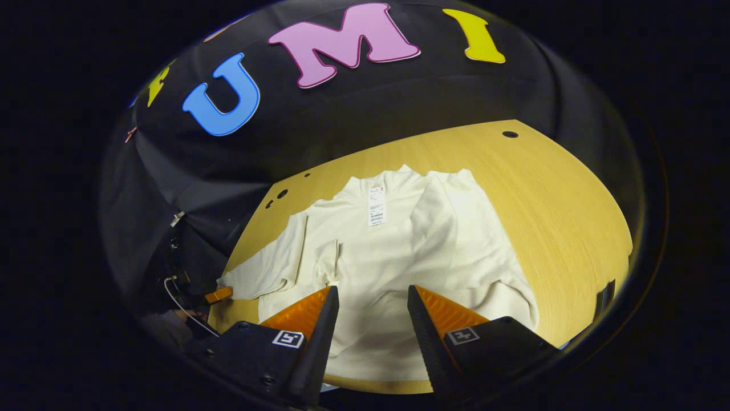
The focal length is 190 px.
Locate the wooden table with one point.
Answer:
(559, 217)

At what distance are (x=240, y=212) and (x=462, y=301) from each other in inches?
37.53

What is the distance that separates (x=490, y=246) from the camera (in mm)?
222

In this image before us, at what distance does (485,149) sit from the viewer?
409mm

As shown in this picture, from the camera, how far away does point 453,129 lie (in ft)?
1.814

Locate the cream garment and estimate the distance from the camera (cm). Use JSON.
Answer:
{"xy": [393, 257], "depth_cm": 29.4}

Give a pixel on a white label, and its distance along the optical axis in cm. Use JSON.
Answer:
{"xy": [376, 206], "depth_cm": 40.5}

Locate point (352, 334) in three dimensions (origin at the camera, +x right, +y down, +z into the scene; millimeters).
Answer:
(-19, 205, 208)

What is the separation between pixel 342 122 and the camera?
0.543m

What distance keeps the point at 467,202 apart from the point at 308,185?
518mm

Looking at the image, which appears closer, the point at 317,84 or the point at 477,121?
the point at 317,84

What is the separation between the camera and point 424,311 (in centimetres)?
9.8

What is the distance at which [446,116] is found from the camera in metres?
0.519

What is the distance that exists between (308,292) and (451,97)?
2.401ft

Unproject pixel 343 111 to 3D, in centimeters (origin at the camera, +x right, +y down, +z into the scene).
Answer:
(-7.1, -35.7, 50.5)

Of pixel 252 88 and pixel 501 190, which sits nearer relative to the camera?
pixel 501 190

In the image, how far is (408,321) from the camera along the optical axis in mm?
197

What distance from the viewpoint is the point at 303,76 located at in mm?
370

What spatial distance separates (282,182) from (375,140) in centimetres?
47.4
